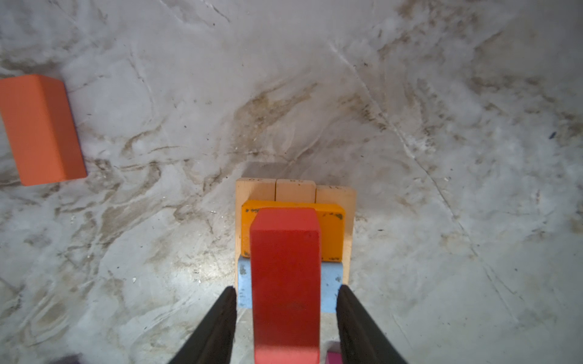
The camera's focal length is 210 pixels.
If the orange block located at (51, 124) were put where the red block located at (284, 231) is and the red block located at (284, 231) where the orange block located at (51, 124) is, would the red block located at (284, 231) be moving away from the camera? yes
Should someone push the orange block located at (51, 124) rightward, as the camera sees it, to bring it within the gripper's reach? yes
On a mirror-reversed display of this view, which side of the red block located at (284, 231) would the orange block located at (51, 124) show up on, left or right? right
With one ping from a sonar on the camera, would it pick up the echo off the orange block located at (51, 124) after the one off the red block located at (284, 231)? yes
